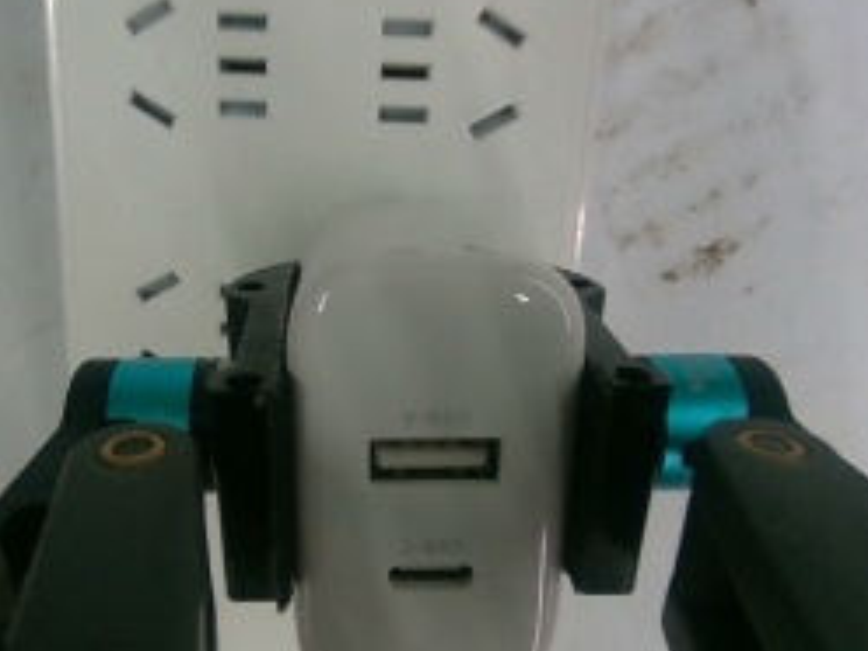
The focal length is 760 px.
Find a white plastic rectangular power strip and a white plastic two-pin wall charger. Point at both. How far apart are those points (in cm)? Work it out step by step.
White plastic rectangular power strip: at (292, 85), depth ≈ 11.8 cm
White plastic two-pin wall charger: at (435, 327), depth ≈ 8.4 cm
Offset in the image plane ≈ 4.4 cm
Depth offset = 11.8 - 8.4 = 3.4 cm
Total distance = sqrt(offset in the image plane^2 + depth offset^2) = sqrt(4.4^2 + 3.4^2) = 5.6 cm
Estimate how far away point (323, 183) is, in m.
0.122
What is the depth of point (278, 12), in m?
0.115
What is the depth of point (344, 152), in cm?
12.1
